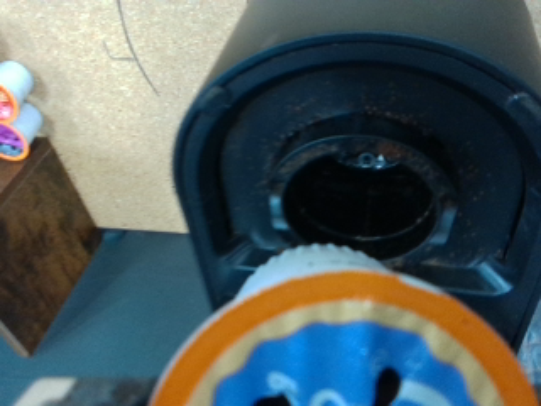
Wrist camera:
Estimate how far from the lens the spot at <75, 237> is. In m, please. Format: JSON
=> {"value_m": 0.611}
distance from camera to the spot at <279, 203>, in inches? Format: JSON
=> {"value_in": 6.6}
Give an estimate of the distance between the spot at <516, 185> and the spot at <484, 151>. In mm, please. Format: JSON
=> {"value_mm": 15}
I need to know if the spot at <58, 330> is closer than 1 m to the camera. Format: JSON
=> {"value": true}
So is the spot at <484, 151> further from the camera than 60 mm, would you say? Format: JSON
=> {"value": true}
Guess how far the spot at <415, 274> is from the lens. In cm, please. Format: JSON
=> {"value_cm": 18.1}
